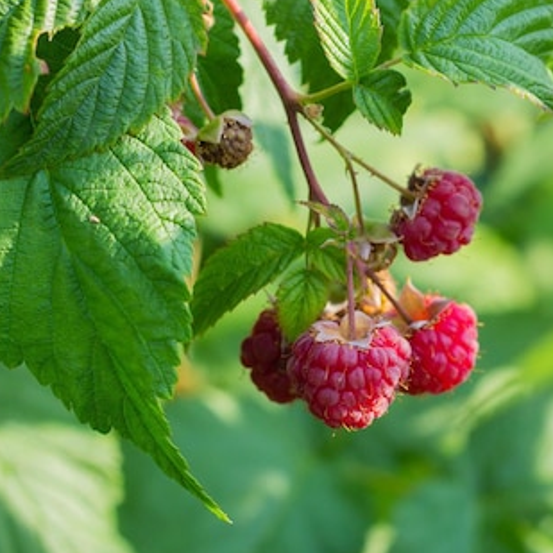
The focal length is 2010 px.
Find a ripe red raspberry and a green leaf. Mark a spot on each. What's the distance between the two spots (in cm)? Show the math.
Ripe red raspberry: at (349, 371), depth ≈ 31.3 cm
Green leaf: at (77, 272), depth ≈ 30.1 cm
Gap across the image ≈ 4.4 cm
Depth gap = 31.3 - 30.1 = 1.2 cm
Total distance = sqrt(gap across the image^2 + depth gap^2) = sqrt(4.4^2 + 1.2^2) = 4.6 cm
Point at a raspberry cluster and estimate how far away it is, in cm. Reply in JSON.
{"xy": [380, 321], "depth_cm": 33.0}
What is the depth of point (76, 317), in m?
0.299
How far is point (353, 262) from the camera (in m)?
0.323
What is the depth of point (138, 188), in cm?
30.2
